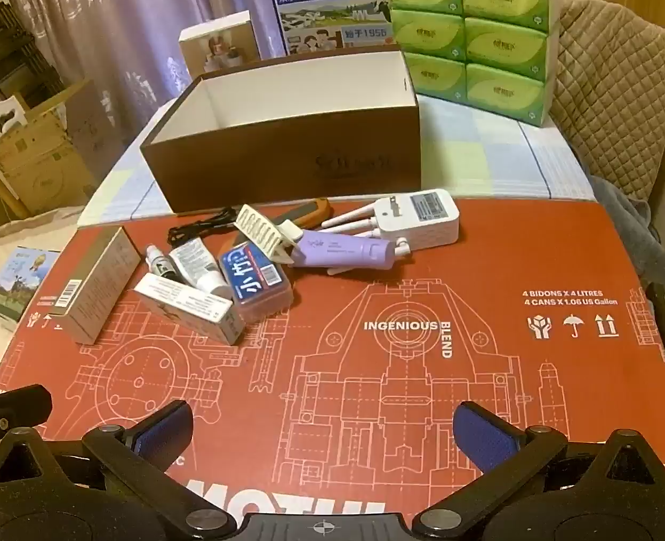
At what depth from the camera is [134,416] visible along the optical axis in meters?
0.330

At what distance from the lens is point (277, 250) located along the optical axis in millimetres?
385

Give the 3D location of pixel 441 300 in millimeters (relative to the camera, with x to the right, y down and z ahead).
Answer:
(104, 28, 370)

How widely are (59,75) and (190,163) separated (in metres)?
1.844

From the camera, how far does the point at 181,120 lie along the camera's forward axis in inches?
21.71

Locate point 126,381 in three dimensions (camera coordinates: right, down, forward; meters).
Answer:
(-0.212, 0.110, 0.359)

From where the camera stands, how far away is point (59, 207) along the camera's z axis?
1225 millimetres

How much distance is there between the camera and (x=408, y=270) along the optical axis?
1.319 feet

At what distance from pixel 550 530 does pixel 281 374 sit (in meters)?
0.314

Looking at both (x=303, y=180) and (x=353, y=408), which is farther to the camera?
(x=303, y=180)

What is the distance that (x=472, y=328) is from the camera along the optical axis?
0.344 meters

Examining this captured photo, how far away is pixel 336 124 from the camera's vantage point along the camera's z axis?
41.6 centimetres

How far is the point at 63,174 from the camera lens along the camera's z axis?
44.67 inches

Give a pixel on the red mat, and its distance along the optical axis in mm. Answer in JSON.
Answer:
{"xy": [431, 366], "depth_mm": 326}

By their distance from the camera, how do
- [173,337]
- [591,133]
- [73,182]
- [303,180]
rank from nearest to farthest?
[173,337] → [303,180] → [591,133] → [73,182]

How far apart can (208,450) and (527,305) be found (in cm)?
31.9

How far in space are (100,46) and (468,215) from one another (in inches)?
73.27

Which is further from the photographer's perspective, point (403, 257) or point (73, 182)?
point (73, 182)
